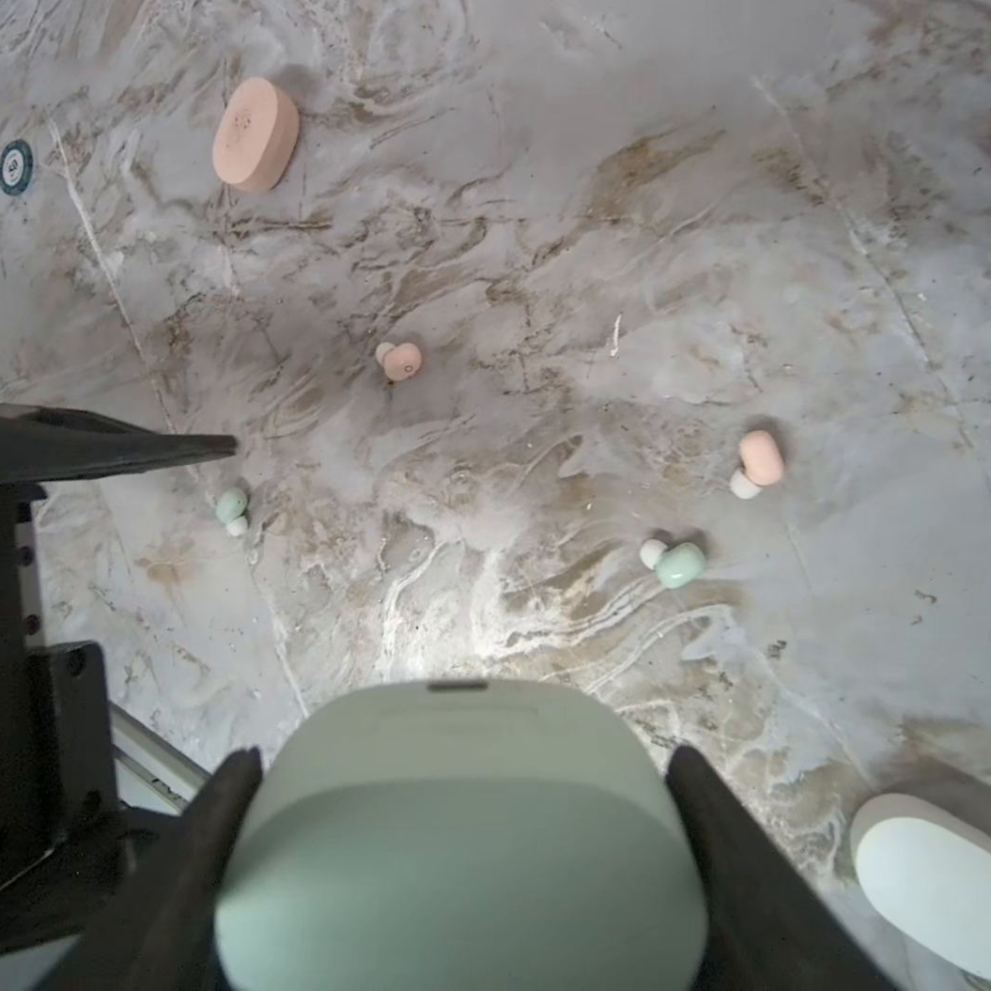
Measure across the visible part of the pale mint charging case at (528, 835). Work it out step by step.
Actual span ≈ 5.3 cm
Edge pixels: (238, 835), (687, 835)
Apparent span = 687 - 238 = 449 px
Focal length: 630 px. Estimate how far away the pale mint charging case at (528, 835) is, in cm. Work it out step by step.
Distance from the camera = focal length × actual span / apparent span = 630 × 5.3 / 449 = 7.4 cm
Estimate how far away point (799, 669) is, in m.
0.264
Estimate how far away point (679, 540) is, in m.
0.285
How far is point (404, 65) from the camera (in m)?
0.352
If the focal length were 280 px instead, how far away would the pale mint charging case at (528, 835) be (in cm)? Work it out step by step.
Distance from the camera = focal length × actual span / apparent span = 280 × 5.3 / 449 = 3.3 cm
